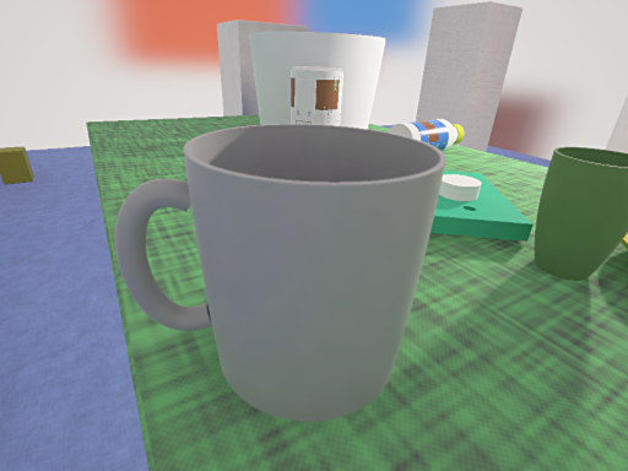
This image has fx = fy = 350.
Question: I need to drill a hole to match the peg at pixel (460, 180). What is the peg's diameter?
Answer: Roughly 0.03 meters

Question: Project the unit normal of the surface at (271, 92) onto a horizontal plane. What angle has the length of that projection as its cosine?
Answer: Roughly 6°

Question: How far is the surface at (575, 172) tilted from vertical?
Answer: Roughly 1°

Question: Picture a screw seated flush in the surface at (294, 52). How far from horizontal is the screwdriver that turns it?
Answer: Roughly 5°

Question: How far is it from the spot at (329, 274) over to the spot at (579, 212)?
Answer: Roughly 0.19 meters

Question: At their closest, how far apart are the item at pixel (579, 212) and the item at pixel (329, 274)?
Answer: Roughly 0.12 meters

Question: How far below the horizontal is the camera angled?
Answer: Roughly 27°

